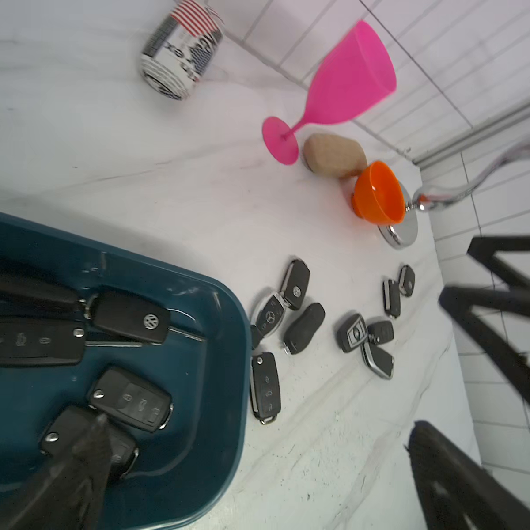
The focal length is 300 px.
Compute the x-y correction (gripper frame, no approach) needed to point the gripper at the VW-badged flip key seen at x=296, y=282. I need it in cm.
right: 5.8 centimetres / down: 11.1 centimetres
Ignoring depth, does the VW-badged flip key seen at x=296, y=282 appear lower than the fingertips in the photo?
no
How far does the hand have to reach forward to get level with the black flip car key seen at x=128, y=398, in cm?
approx. 10.4 centimetres
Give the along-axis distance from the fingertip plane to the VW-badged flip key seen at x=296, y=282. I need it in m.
approx. 0.285 metres
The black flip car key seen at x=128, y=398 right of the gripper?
no
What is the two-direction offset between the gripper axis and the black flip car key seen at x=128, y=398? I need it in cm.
left: 9.9 centimetres / down: 10.6 centimetres
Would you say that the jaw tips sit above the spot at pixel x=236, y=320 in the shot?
no
